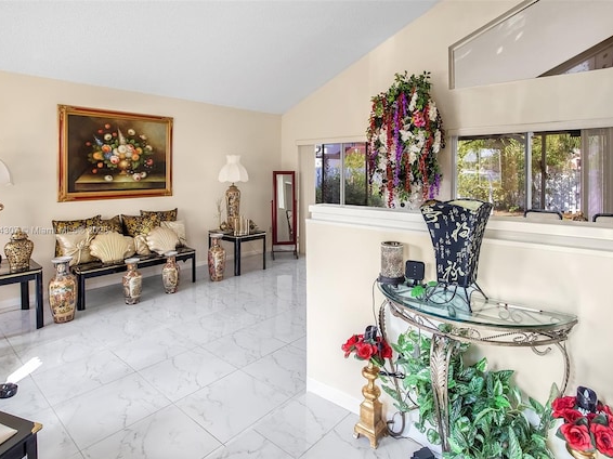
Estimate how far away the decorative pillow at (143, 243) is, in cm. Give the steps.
Endpoints: (138, 234), (144, 256)
Actual span ≈ 29.7 cm
Span in pixels = √((144 − 138)² + (256 − 234)²) = 23 px
Focal length ≈ 390 px
Depth = focal length × actual span / span in pixels = 390 × 29.7 / 23 = 503.6 cm
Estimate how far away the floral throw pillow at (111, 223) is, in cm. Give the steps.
Endpoints: (96, 226), (122, 226)
Actual span ≈ 33.8 cm
Span in pixels = 122 − 96 = 26 px
Depth = focal length × actual span / span in pixels = 390 × 33.8 / 26 = 507.0 cm
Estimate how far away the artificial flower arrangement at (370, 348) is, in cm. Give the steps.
Endpoints: (355, 333), (380, 366)
Actual span ≈ 22.3 cm
Span in pixels = √((380 − 355)² + (366 − 333)²) = 41 px
Depth = focal length × actual span / span in pixels = 390 × 22.3 / 41 = 212.1 cm
